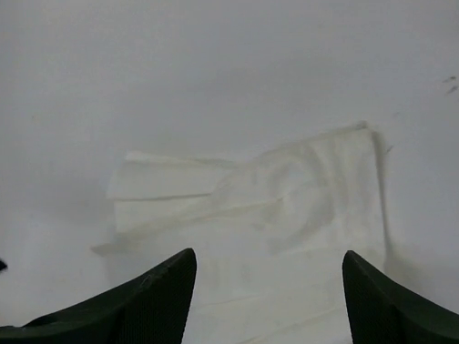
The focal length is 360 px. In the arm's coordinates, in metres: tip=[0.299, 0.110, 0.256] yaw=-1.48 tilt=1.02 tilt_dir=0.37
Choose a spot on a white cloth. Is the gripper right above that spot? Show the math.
White cloth: pixel (270, 223)
Spot straight below the gripper: (375, 247)
Error right in the picture ≈ -0.117 m
Error up in the picture ≈ 0.028 m
Picture right, in the arm's axes = (cos(yaw), sin(yaw)) = (cos(-1.48), sin(-1.48)) = (0.091, -0.996)
Picture up, in the arm's axes = (-sin(yaw), cos(yaw)) = (0.996, 0.091)
Move = error right × picture right + error up × picture up = -0.117 × (0.091, -0.996) + 0.028 × (0.996, 0.091) = (0.017, 0.119) m
Goal = tip + move = (0.299, 0.110) + (0.017, 0.119) = (0.316, 0.229) m
Length of the move = √(0.017² + 0.119²) = 0.120 m
Lined up (within 0.02 m)? 0.120 ≥ 0.02, so no
